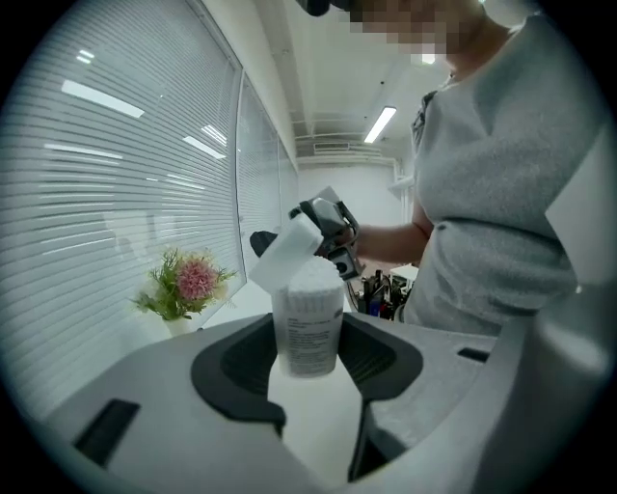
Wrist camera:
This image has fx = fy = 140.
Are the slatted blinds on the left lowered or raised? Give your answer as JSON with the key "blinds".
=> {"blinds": "lowered"}
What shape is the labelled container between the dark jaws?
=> Roughly cylindrical
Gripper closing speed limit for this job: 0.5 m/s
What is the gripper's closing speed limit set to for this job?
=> 0.5 m/s
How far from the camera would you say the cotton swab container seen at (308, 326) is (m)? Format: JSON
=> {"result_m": 0.08}
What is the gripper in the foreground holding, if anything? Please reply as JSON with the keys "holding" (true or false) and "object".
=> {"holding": true, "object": "clear container with a printed label"}
